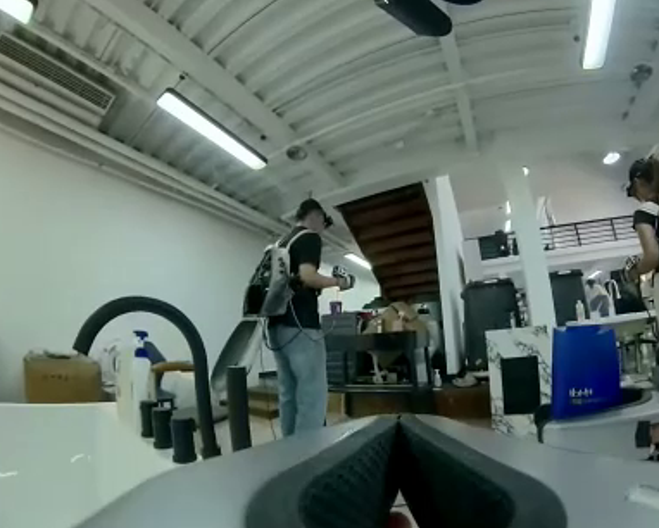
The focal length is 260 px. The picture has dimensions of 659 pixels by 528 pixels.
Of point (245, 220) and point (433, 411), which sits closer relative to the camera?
point (433, 411)

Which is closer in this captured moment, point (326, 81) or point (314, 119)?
point (326, 81)

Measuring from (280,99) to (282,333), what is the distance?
2106 millimetres

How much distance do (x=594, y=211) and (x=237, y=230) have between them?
9.004m

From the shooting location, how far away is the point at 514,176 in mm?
2166

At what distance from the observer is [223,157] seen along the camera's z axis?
3.113m

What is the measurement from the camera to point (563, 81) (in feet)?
4.825

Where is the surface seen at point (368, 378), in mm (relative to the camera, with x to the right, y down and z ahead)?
(367, 1200, 2551)

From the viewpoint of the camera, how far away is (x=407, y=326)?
2.373m

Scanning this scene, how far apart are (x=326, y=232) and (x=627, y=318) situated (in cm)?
427.9

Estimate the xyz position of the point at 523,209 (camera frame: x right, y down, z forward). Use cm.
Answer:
(183.0, -57.7, 204.4)

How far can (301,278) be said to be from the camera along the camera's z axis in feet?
4.846

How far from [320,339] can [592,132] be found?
3375mm

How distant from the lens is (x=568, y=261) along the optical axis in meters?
5.544

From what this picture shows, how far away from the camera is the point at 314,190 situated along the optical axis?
379.4 centimetres

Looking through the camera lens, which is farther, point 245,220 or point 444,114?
point 245,220

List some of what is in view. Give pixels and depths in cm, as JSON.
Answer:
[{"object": "black faucet", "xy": [204, 397], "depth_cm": 41.4}]

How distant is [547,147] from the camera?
2.014 m
